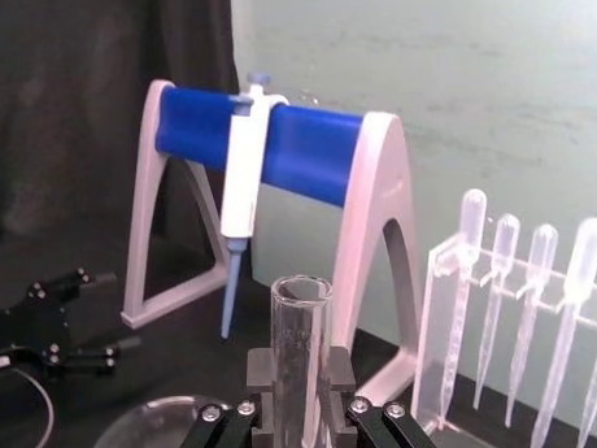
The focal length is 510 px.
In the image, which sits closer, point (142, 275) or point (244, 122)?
point (244, 122)

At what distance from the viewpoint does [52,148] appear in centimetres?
80.3

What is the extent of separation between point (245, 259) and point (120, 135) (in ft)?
1.257

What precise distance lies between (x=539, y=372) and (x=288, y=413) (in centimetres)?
77.5

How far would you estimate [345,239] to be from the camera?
38.4 centimetres

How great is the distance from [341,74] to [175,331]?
1.639 ft

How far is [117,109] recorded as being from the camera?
848 millimetres

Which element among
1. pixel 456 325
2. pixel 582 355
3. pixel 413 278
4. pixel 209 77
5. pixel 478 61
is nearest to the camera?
pixel 456 325

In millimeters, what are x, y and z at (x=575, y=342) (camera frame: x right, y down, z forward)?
(401, 171, 777)

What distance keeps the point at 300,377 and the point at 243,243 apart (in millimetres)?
307

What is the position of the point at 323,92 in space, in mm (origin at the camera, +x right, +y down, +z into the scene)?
(43, -227, 880)

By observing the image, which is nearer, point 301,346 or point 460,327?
point 301,346

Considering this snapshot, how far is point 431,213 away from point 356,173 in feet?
1.614

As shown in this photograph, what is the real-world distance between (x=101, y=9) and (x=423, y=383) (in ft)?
2.375

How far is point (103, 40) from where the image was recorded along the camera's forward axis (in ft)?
2.615

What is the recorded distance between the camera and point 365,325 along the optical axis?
1.013 metres

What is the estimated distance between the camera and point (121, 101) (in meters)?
0.847

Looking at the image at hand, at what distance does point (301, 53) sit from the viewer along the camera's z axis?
881 millimetres

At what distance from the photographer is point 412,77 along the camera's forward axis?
774mm

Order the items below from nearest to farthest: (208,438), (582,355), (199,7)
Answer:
(208,438), (582,355), (199,7)

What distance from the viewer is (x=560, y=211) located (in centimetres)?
71.4

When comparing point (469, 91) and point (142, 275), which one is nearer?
point (142, 275)

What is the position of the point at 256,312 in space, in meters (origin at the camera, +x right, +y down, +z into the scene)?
(-0.053, 0.108, 0.632)
